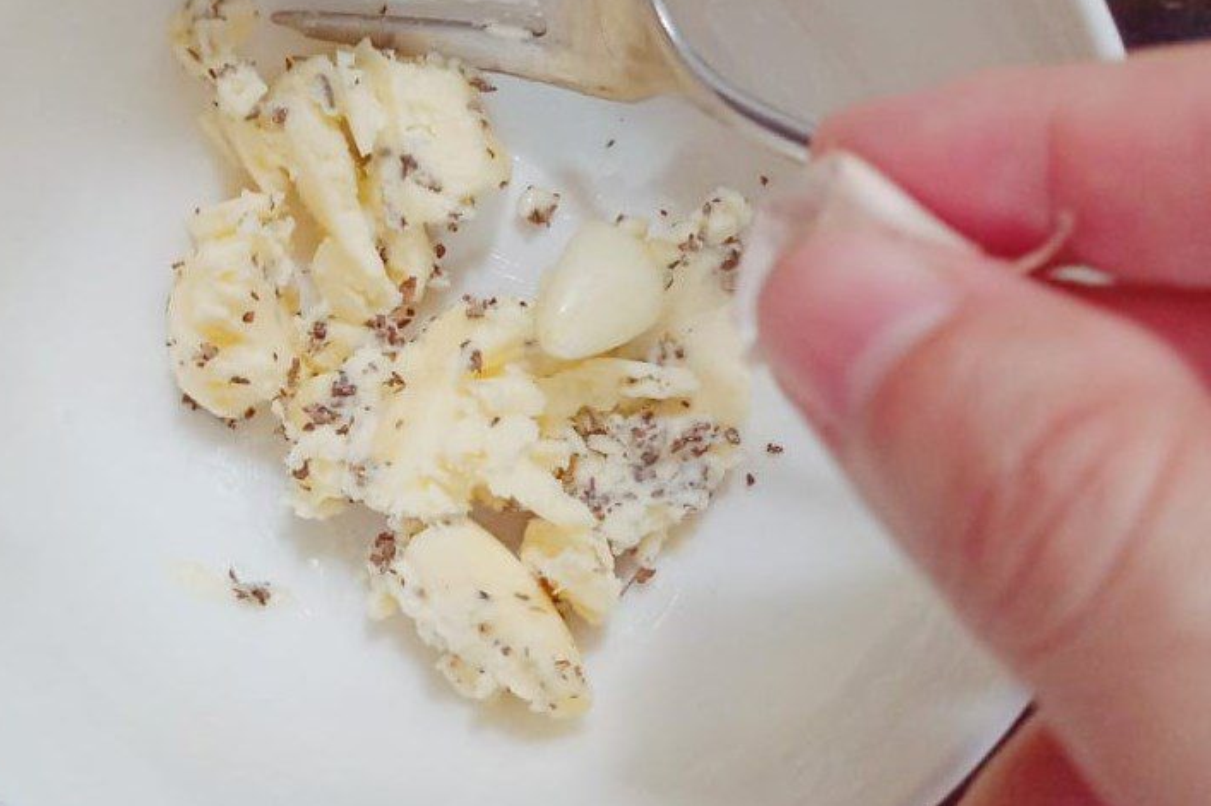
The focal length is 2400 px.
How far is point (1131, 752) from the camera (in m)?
0.23
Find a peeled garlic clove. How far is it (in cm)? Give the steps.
Position in the image: (598, 293)
Edges: (552, 356), (639, 240)
Size in pixels = sqrt((639 - 552)**2 + (356 - 240)**2) = 145 px
True size ~ 1.9 cm
Distance from the camera = focal length * true size / size in pixels = 2400 * 1.9 / 145 = 31.4 cm
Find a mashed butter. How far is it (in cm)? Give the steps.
Position in the image: (456, 372)
Edges: (178, 17), (636, 577)
Size in pixels = sqrt((636 - 178)**2 + (577 - 17)**2) = 723 px
True size ~ 9.6 cm
Distance from the camera = focal length * true size / size in pixels = 2400 * 9.6 / 723 = 31.9 cm
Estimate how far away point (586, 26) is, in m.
0.31
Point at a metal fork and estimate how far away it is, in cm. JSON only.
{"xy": [514, 4], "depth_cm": 31.5}
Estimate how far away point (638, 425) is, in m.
0.32
